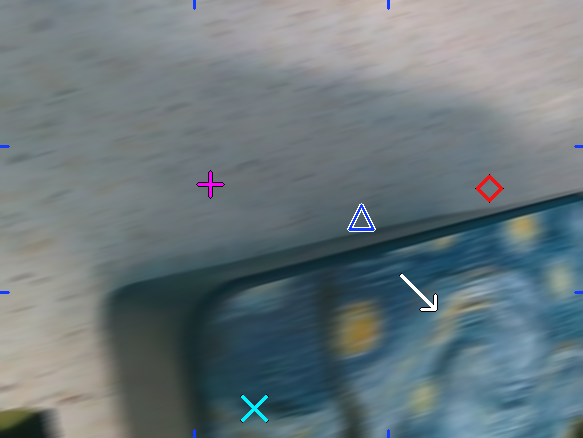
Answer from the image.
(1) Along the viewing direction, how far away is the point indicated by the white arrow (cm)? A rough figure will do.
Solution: 13 cm.
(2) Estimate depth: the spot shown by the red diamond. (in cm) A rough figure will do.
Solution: 27 cm.
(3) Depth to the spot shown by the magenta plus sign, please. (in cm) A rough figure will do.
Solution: 18 cm.
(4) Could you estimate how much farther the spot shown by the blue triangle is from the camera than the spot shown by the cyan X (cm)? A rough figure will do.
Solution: 12 cm.
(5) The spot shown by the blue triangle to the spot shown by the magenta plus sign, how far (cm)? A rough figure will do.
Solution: 7 cm.
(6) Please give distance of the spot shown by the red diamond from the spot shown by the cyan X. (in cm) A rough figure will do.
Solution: 21 cm.
